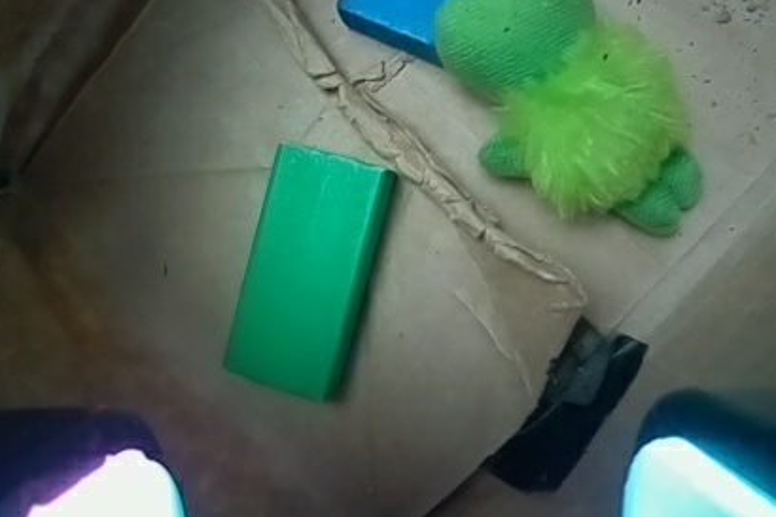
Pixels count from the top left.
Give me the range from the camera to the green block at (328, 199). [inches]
6.6 in
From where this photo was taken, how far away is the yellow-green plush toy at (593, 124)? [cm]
14.4 cm
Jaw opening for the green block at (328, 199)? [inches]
1.3 in
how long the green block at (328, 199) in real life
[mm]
66 mm
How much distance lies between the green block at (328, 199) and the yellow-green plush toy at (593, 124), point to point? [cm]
7.0 cm
